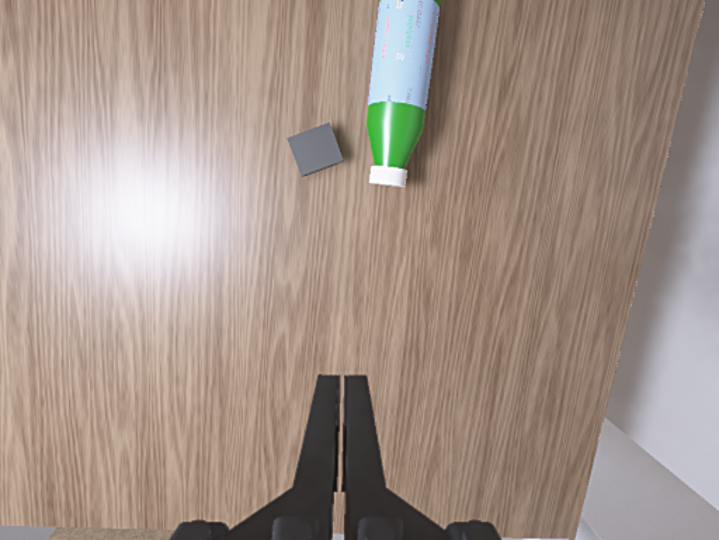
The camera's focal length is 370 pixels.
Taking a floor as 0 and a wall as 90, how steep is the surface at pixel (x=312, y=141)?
Roughly 0°
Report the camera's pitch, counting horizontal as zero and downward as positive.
Roughly 78°
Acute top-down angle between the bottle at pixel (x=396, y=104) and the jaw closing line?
Roughly 85°
